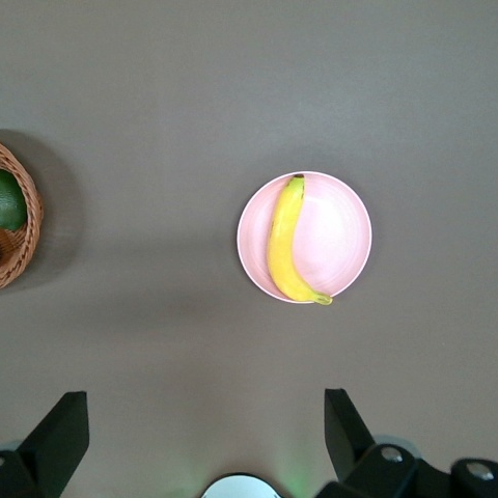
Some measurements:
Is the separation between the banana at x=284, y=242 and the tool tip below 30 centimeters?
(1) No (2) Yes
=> 1
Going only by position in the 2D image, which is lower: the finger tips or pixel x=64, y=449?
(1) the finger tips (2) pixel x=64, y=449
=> 2
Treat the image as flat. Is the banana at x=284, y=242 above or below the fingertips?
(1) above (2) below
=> 1
